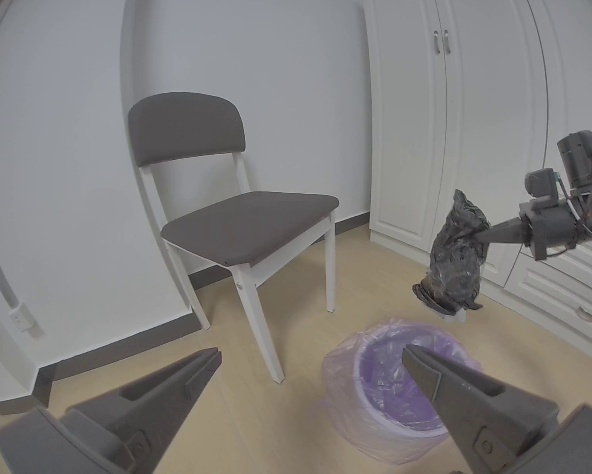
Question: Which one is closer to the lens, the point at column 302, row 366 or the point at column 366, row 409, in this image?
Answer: the point at column 366, row 409

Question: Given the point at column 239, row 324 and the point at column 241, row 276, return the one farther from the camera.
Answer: the point at column 239, row 324

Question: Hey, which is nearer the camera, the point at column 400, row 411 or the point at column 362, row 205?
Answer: the point at column 400, row 411

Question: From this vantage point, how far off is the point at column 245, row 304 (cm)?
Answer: roughly 35.8 centimeters

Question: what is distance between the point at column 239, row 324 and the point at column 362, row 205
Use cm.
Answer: roughly 113.2 centimeters

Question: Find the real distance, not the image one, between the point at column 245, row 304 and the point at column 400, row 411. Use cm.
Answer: roughly 32.8 centimeters

